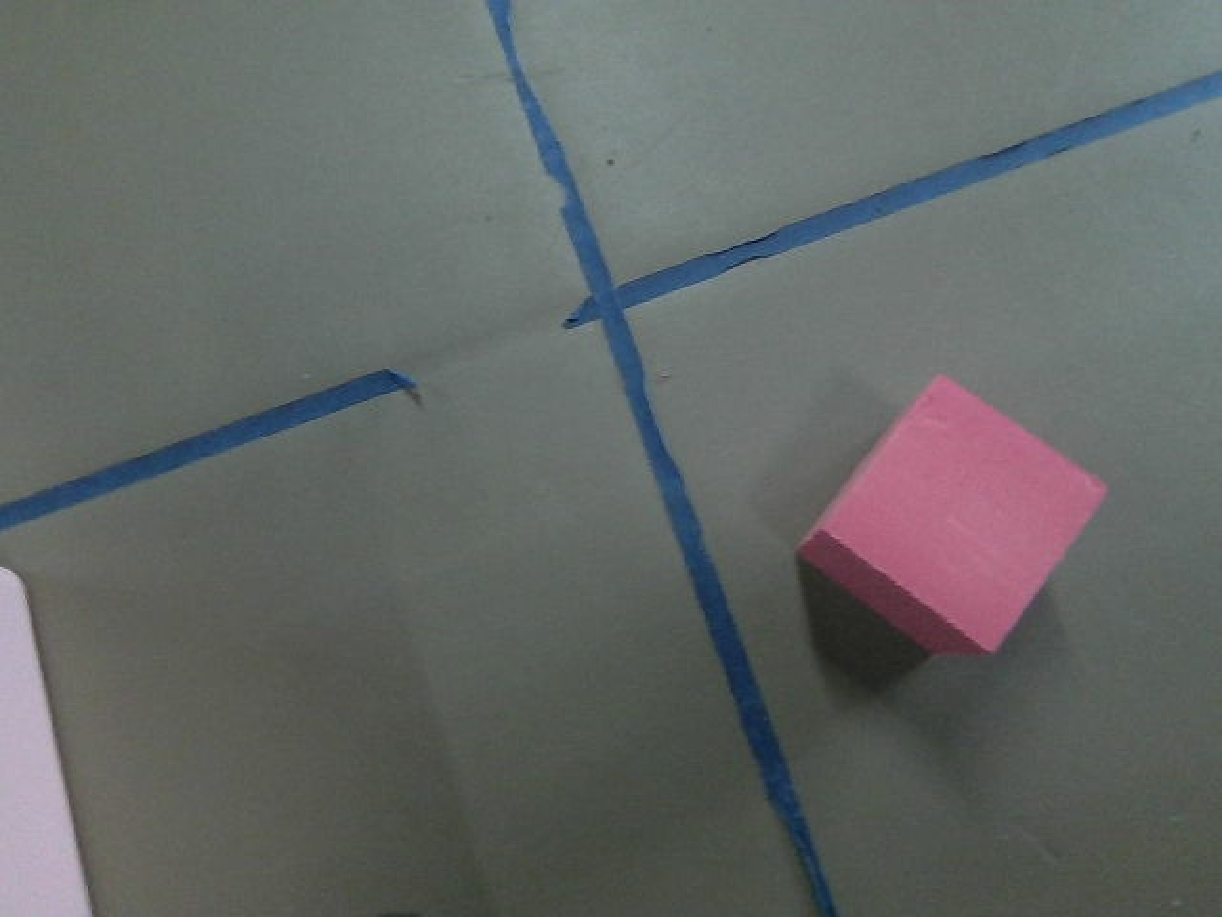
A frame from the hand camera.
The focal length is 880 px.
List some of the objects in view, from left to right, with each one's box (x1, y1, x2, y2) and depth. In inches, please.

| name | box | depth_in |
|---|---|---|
| light pink flat object | [0, 569, 92, 917] | 11.4 |
| pink cube | [800, 376, 1106, 653] | 10.4 |

